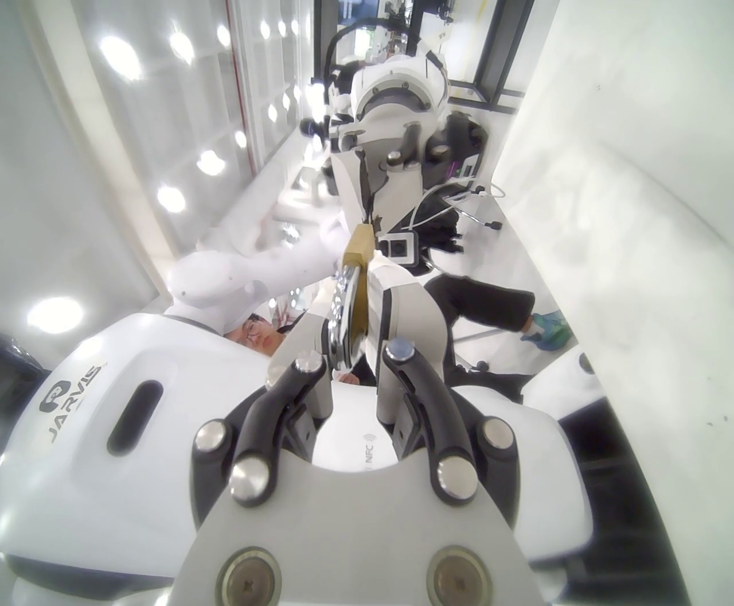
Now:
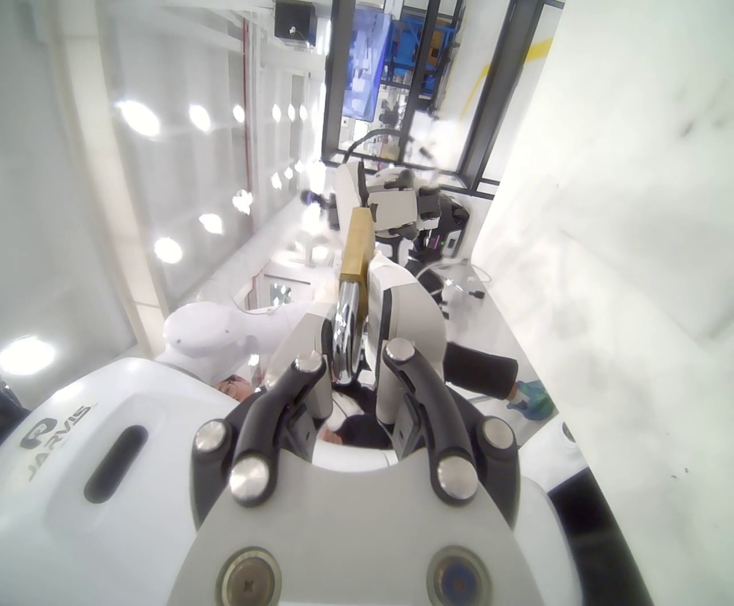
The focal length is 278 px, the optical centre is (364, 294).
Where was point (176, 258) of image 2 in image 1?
[181, 207]
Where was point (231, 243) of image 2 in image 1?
[234, 186]
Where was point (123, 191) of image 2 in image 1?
[115, 139]
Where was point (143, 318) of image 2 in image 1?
[160, 270]
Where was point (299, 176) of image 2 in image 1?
[297, 103]
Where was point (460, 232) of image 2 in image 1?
[477, 156]
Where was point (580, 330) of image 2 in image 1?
[616, 263]
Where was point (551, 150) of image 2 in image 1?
[592, 43]
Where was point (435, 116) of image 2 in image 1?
[448, 17]
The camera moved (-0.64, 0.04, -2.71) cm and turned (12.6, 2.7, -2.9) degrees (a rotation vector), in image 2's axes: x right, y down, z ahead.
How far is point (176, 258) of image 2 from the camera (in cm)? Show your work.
Same point in image 1: (181, 207)
Lens distortion: small
Without the rotation = (181, 207) rotated by (-12.6, -2.7, 2.9) degrees = (174, 260)
Disparity in x = 174 − 176 = -2 px, too small to triangulate
Depth by eye ≈ 422.4 cm
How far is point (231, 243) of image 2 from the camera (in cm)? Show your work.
Same point in image 1: (234, 186)
Lens distortion: small
Without the rotation = (234, 186) rotated by (-12.6, -2.7, 2.9) degrees = (230, 244)
Disparity in x = 230 − 231 = -1 px, too small to triangulate
Depth by eye ≈ 515.1 cm
